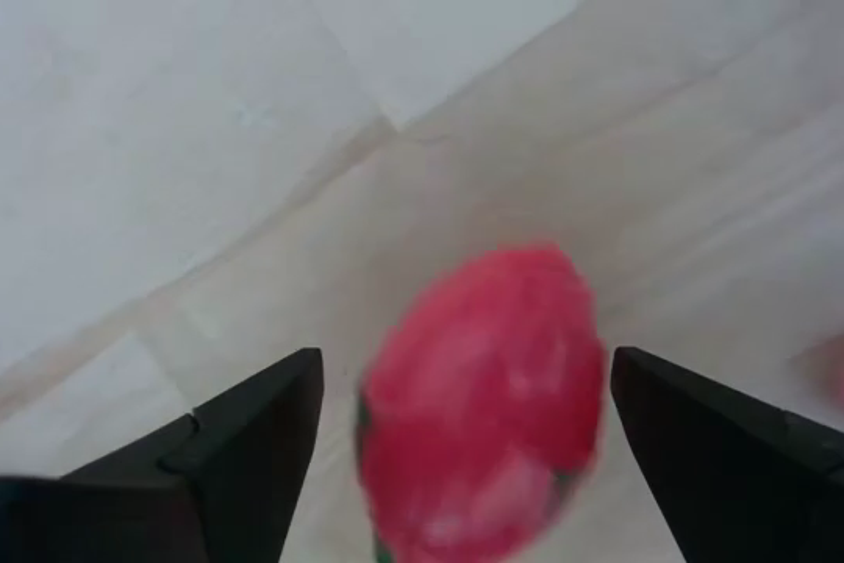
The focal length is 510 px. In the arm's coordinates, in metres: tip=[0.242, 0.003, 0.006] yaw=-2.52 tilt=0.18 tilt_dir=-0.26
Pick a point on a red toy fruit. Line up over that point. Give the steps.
Red toy fruit: pixel (482, 390)
Where the gripper would land: (473, 373)
Gap right in the image ≈ 0.002 m
Gap up in the image ≈ 0.004 m
Image right, in the arm's axes = (cos(yaw), sin(yaw)) = (cos(-2.52), sin(-2.52)) = (-0.813, -0.582)
Image up, in the arm's axes = (-sin(yaw), cos(yaw)) = (0.582, -0.813)
Move = gap right · image right + gap up · image up = 0.002 · (-0.813, -0.582) + 0.004 · (0.582, -0.813) = (0.001, -0.004) m
New position = tip + move = (0.242, 0.003) + (0.001, -0.004) = (0.243, -0.001) m
Length of the move = √(0.001² + (-0.004)²) = 0.004 m
Already lined up (within 0.02 m)? 0.004 < 0.02, so yes
